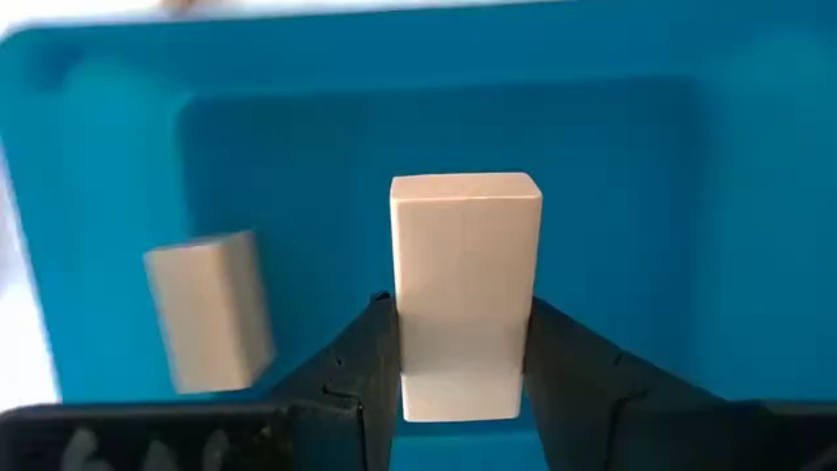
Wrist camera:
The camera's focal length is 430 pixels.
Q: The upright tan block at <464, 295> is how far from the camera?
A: 8.9 centimetres
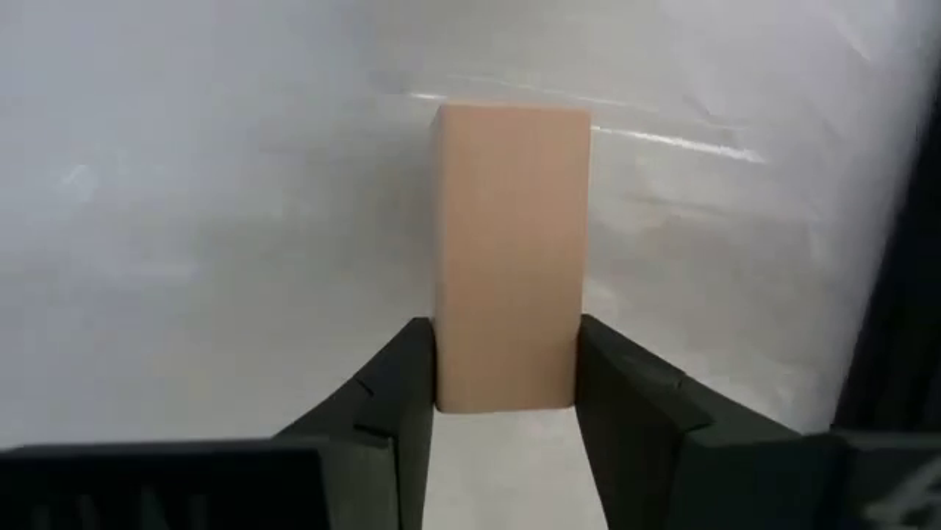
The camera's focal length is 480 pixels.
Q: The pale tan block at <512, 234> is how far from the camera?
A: 9.0 centimetres
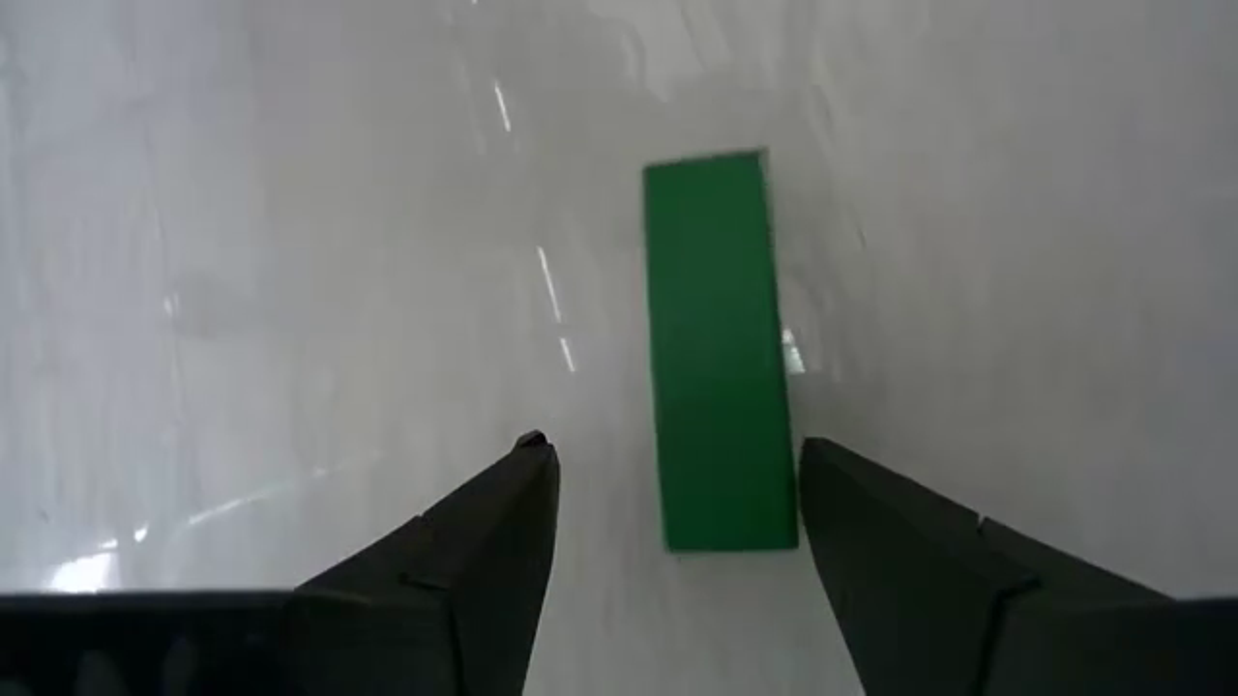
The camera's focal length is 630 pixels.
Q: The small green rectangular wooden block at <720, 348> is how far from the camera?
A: 11.5 centimetres
